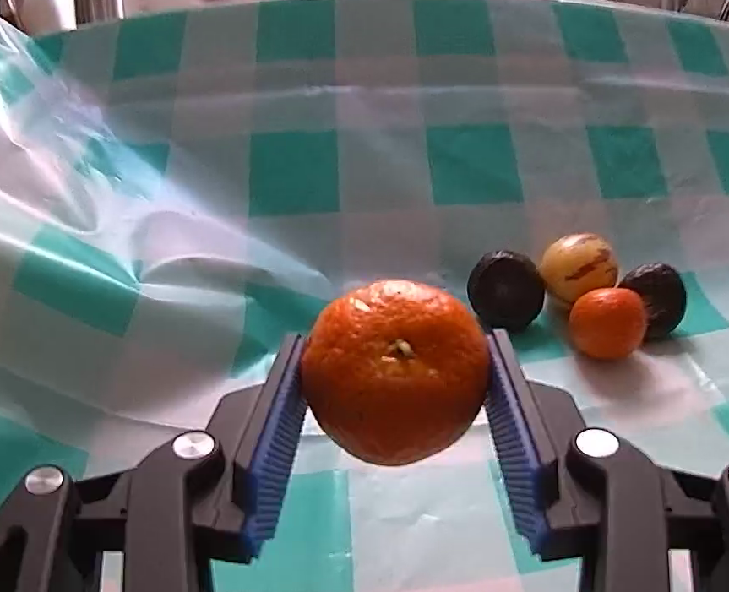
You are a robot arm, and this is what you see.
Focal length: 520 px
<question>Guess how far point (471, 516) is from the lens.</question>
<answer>18 cm</answer>
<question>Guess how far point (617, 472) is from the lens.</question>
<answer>7 cm</answer>
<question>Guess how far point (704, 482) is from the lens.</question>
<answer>7 cm</answer>
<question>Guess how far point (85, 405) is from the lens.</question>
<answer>21 cm</answer>
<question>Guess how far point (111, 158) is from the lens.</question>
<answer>30 cm</answer>
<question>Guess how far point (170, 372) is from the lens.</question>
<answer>23 cm</answer>
